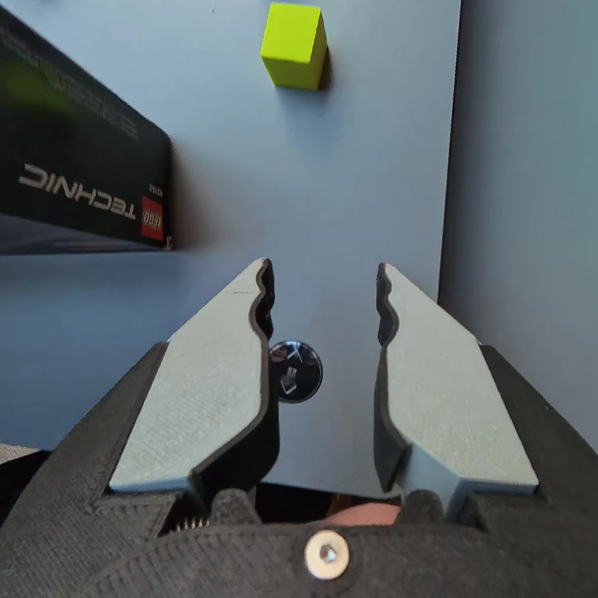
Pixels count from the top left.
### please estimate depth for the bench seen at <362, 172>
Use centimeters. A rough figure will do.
20 centimeters from the camera.

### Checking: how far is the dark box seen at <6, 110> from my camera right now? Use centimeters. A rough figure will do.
I'd estimate 13 centimeters.

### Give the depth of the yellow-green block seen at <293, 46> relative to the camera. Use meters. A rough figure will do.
I'd say 0.18 meters.

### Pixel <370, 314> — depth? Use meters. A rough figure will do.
Somewhere near 0.20 meters.

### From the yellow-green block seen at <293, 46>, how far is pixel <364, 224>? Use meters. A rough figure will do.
I get 0.09 meters.

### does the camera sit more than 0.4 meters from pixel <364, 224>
No.

